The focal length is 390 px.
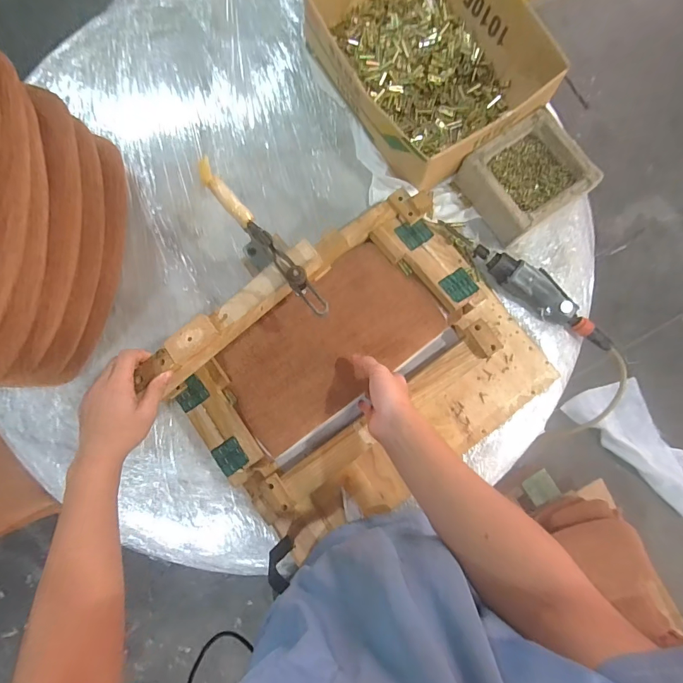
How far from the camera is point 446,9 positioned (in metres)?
0.771

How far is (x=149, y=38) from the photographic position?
0.791 meters

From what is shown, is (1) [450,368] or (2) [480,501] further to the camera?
(1) [450,368]

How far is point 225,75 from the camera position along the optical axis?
0.782 m

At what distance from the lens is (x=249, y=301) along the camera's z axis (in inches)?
21.06

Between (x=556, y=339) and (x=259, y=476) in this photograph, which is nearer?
(x=259, y=476)

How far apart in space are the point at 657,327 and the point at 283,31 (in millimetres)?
1670

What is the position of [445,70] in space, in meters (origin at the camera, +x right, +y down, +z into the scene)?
(0.188, -0.493, 0.748)

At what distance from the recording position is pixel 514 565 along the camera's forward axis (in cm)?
34.8

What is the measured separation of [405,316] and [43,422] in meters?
0.644

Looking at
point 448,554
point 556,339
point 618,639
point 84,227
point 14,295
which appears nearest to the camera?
point 618,639

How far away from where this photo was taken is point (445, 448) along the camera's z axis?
44.9cm

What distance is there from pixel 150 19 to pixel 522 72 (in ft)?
2.362

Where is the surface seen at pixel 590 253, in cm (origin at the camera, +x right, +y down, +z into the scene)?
(45.5, -16.0, 74.7)

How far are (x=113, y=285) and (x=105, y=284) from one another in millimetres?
22

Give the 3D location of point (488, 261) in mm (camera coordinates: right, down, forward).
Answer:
(255, -137, 702)

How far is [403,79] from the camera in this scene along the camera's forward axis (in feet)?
2.457

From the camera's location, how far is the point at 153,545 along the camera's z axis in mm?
633

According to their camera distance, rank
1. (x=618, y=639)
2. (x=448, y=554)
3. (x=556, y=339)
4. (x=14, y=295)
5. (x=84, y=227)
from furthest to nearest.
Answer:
(x=556, y=339), (x=84, y=227), (x=14, y=295), (x=448, y=554), (x=618, y=639)

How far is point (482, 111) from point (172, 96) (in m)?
0.591

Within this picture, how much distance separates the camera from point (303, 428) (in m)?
0.602

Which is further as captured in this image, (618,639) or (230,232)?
(230,232)

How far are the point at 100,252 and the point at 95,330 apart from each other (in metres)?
0.130
